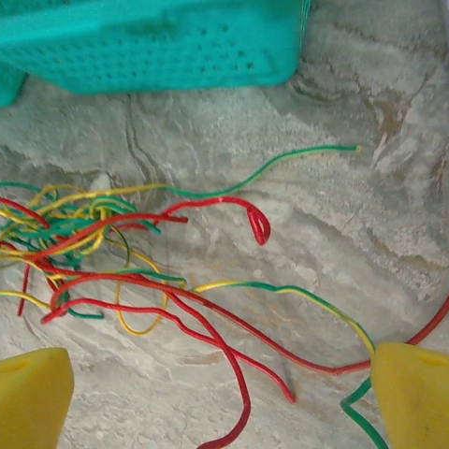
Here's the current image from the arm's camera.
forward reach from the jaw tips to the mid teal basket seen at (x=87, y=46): 6.7 in.
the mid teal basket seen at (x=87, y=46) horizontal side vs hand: Left.
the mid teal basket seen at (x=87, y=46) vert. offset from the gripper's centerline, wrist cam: 3.0 in up.
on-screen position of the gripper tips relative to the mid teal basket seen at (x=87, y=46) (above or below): Below.
